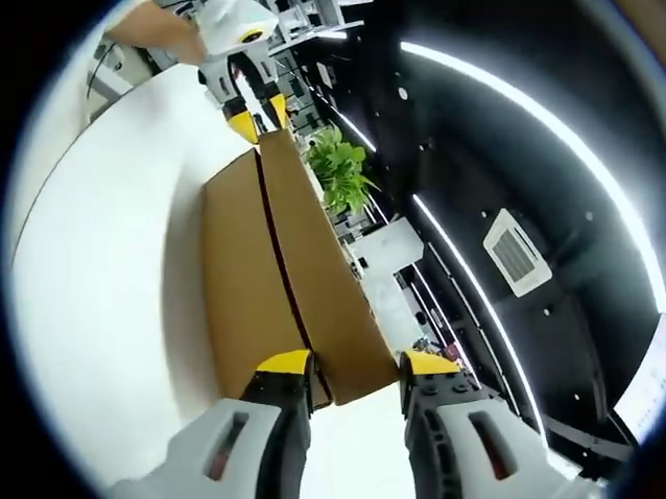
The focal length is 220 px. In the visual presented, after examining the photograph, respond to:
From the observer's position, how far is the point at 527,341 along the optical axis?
221.5 centimetres

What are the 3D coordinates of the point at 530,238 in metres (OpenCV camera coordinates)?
(2.052, -0.127, 1.599)

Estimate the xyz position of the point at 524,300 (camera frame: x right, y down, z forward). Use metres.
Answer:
(2.672, 0.711, 2.149)

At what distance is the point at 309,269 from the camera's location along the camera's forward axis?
5.67 inches

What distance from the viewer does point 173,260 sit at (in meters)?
0.164

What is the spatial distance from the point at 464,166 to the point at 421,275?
3.540m

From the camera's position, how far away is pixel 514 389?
272.2cm

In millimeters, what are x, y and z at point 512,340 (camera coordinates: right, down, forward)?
(3126, 1624, 2661)

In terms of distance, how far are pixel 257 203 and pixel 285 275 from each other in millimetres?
85

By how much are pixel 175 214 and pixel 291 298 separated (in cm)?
16.3

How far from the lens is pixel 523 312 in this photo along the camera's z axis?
2229mm

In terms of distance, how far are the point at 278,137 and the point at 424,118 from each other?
10.722 ft

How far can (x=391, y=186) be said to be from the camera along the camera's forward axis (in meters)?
4.938

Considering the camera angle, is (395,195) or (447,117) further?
(395,195)

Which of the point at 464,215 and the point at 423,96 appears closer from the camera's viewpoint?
the point at 423,96

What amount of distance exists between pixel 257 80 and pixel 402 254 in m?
5.311

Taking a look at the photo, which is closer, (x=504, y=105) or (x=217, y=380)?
(x=217, y=380)

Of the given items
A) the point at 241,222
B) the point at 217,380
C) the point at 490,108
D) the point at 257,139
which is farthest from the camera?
the point at 490,108

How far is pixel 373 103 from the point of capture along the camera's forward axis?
11.895 feet

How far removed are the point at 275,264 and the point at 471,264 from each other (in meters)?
3.968

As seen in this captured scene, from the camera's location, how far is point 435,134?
2582mm

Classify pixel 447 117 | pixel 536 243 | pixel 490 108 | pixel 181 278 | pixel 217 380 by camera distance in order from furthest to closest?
pixel 447 117 → pixel 536 243 → pixel 490 108 → pixel 181 278 → pixel 217 380

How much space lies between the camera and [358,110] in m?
4.310
